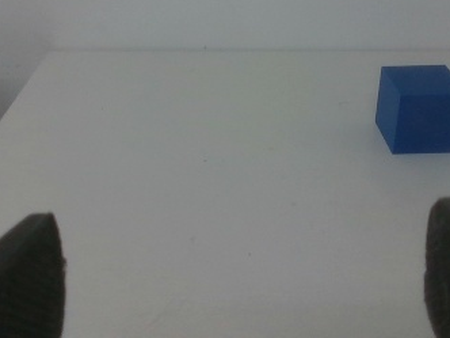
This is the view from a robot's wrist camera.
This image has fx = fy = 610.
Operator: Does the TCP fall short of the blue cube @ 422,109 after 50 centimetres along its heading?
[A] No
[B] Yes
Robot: A
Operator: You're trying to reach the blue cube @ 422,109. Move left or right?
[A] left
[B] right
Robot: B
